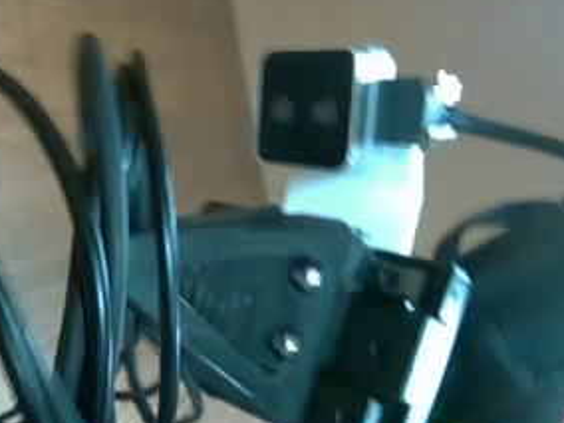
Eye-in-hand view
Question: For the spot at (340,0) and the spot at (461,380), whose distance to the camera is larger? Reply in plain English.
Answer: Of the spot at (340,0) and the spot at (461,380), the camera is farther from the spot at (340,0).

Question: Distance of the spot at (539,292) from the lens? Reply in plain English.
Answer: In camera coordinates, the spot at (539,292) has a depth of 26.2 centimeters.

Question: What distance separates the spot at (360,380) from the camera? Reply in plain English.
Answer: The range from the camera to the spot at (360,380) is 20.0 centimeters.

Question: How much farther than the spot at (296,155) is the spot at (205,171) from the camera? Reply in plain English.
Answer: Compared with the spot at (296,155), the spot at (205,171) is farther from the lens by 43.7 centimeters.

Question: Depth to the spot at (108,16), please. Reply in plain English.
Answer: The spot at (108,16) sits 50.6 centimeters from the camera.

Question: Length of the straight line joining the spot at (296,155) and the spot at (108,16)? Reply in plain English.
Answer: Taking depth into account, the spot at (296,155) and the spot at (108,16) are 34.1 centimeters apart.

